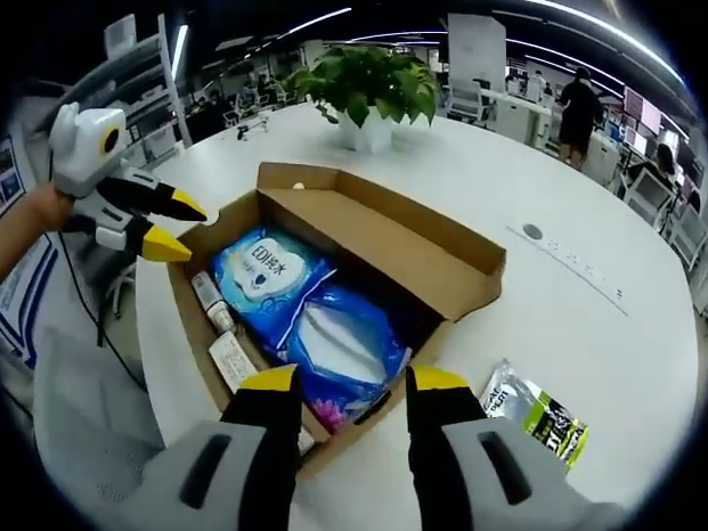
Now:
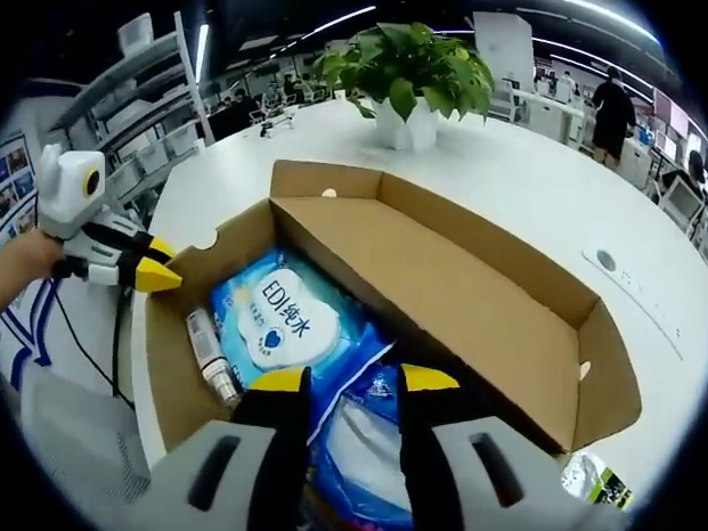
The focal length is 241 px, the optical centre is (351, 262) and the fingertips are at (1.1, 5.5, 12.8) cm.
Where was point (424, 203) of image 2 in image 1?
[369, 191]
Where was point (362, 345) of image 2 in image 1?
[317, 271]
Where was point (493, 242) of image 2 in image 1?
[418, 216]
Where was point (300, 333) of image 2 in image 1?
[279, 272]
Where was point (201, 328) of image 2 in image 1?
[204, 283]
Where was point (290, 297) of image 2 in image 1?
[272, 254]
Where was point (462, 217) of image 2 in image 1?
[396, 200]
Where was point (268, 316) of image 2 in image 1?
[256, 267]
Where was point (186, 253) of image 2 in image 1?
[192, 230]
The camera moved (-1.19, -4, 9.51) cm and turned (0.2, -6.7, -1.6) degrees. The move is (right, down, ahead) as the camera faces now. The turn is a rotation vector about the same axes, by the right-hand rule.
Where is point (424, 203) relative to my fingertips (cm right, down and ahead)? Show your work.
Same point in image 1: (369, 191)
Lens distortion: too large to triangulate
Depth by eye: about 26.1 cm
Right of the camera: about 8.3 cm
Down from the camera: about -6.8 cm
Offset = (right, down, depth) - fingertips = (8.3, -6.8, 26.1) - (1.1, 5.5, 12.8) = (7.2, -12.3, 13.3) cm
Between the fingers? no
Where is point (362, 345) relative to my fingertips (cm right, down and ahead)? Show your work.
Same point in image 1: (317, 271)
Lens distortion: small
Without the rotation = (317, 271) rotated by (-0.2, 6.7, 1.6) degrees = (345, 271)
Disparity in y = 271 - 345 = -74 px
Pixels from centre = 271 - 262 = 9 px
Depth = (focal length * move down - pixels from centre * move ahead) / disparity = (241 * (-4) - 9 * 9.51) / (-74) = (-964 - 85.59) / (-74) = -1049.59 / (-74) = 14.2 cm
Right of the camera: about 0.6 cm
Down from the camera: about 5.1 cm
Offset = (right, down, depth) - fingertips = (0.6, 5.1, 14.2) - (1.1, 5.5, 12.8) = (-0.5, -0.4, 1.4) cm
Between the fingers? maybe
